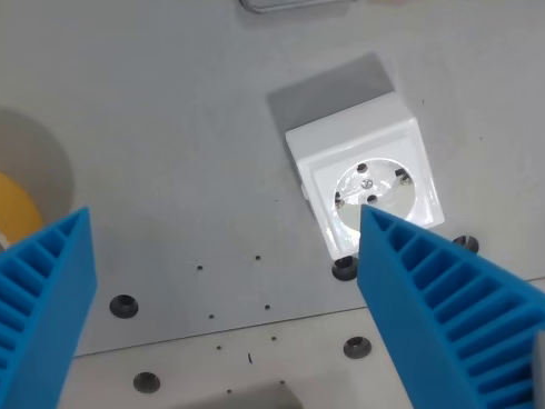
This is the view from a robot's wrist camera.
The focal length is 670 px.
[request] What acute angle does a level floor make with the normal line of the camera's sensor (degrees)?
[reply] 65
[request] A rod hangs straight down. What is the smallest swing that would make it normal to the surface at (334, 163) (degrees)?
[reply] 10
